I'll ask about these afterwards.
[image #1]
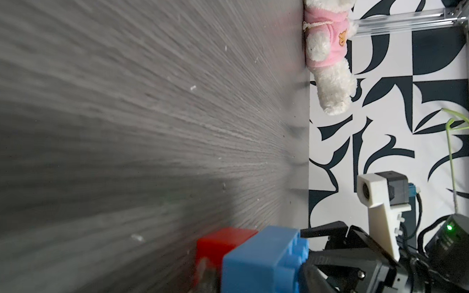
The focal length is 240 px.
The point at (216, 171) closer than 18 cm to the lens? yes
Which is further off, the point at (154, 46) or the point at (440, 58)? the point at (440, 58)
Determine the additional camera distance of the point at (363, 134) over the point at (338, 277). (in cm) 41.6 cm
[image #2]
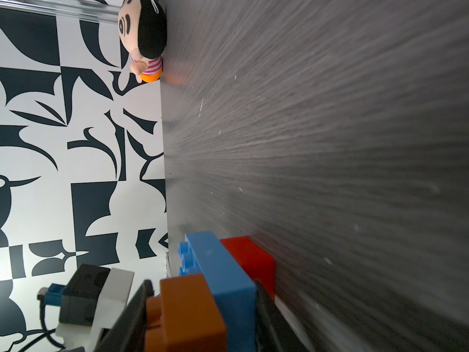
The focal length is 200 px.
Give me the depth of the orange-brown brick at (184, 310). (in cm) 6.6 cm
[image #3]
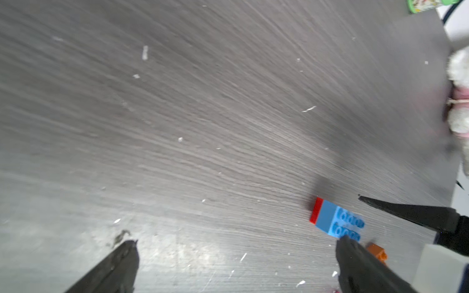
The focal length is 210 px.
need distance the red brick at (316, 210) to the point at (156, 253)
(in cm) 19.0 cm
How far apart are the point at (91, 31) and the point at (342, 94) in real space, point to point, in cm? 27.9 cm
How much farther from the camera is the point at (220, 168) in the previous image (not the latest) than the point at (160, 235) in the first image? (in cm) 8.5 cm
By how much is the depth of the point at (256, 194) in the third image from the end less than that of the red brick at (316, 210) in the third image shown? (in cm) 7.9 cm
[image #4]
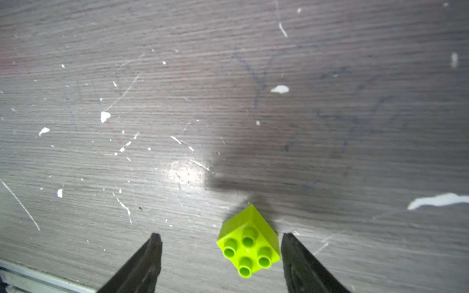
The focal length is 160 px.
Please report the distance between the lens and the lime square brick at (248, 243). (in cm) 10.4 cm
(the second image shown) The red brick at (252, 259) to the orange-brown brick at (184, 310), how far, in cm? 4.6 cm
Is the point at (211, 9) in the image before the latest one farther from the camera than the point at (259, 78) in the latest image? yes
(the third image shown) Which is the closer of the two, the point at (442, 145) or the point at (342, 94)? the point at (342, 94)
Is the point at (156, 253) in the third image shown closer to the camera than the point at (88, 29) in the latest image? no
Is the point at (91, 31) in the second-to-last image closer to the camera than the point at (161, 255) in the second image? yes
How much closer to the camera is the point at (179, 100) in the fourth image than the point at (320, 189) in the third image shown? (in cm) 16.2 cm
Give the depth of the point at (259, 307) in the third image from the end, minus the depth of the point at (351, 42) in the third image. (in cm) -19.7 cm
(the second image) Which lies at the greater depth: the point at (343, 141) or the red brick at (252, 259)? the red brick at (252, 259)
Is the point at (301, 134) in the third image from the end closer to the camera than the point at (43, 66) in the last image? yes
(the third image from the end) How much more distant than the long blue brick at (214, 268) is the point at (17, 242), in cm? 40.9 cm
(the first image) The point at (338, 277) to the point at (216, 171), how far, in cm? 21.9 cm
